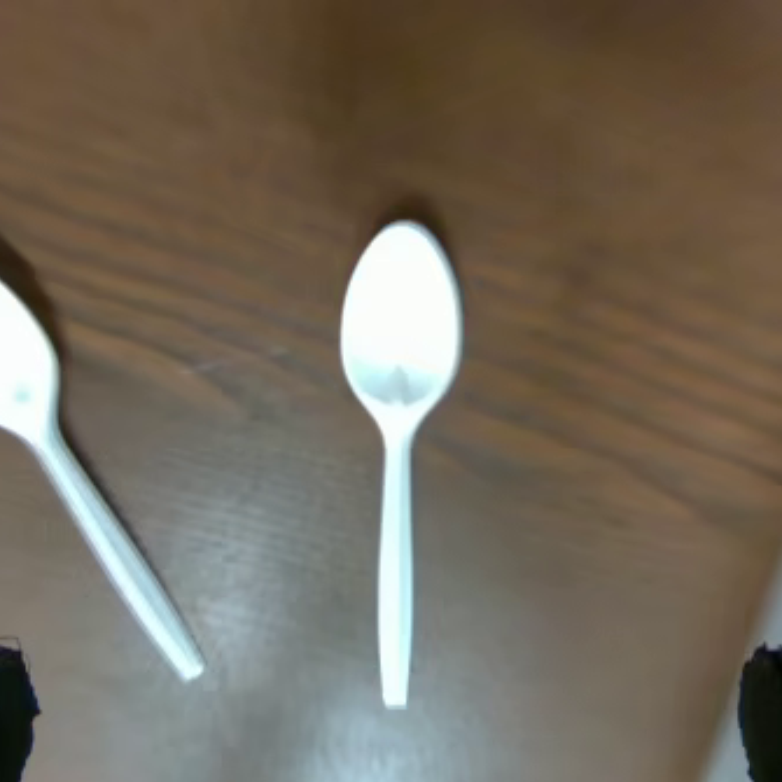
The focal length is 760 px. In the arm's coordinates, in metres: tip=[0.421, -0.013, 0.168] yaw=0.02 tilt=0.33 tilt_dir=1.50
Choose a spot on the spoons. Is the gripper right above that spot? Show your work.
Spoons: pixel (400, 400)
Where the gripper would land: (361, 457)
Gap right in the picture ≈ 0.012 m
Gap up in the picture ≈ 0.021 m
Picture right, in the arm's axes = (cos(yaw), sin(yaw)) = (cos(0.02), sin(0.02)) = (1.000, 0.020)
Picture up, in the arm's axes = (-sin(yaw), cos(yaw)) = (-0.020, 1.000)
Move = gap right × picture right + gap up × picture up = 0.012 × (1.000, 0.020) + 0.021 × (-0.020, 1.000) = (0.012, 0.021) m
New position = tip + move = (0.421, -0.013) + (0.012, 0.021) = (0.433, 0.008) m
Distance to move = √(0.012² + 0.021²) = 0.024 m
Lined up (within 0.02 m)? 0.024 ≥ 0.02, so no
